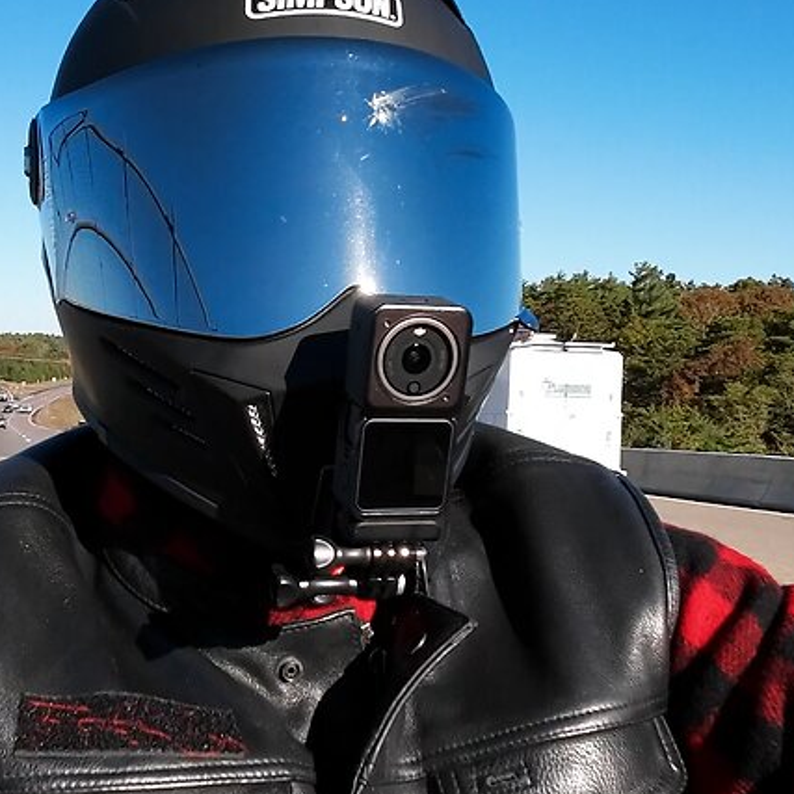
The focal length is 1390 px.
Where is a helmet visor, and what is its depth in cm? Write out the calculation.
Pixel: (281, 186)
Edge pixels: (43, 190), (510, 181)
Apparent size = √((510 - 43)² + (190 - 181)²) = 467 px
Actual size ≈ 24.7 cm
Distance from the camera = focal length · actual size / apparent size = 1390 · 24.7 / 467 = 73.5 cm
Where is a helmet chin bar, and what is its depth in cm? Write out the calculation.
Pixel: (298, 430)
Edge pixels: (79, 391), (465, 452)
Apparent size = √((465 - 79)² + (452 - 391)²) = 391 px
Actual size ≈ 18.7 cm
Distance from the camera = focal length · actual size / apparent size = 1390 · 18.7 / 391 = 66.5 cm
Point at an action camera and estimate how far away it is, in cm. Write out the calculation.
Pixel: (398, 417)
Edge pixels: (378, 542), (419, 298)
Apparent size = √((419 - 378)² + (542 - 298)²) = 247 px
Actual size ≈ 10.9 cm
Distance from the camera = focal length · actual size / apparent size = 1390 · 10.9 / 247 = 61.3 cm
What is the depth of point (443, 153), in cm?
75.5
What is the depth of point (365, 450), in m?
0.616
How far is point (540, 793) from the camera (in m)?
0.619
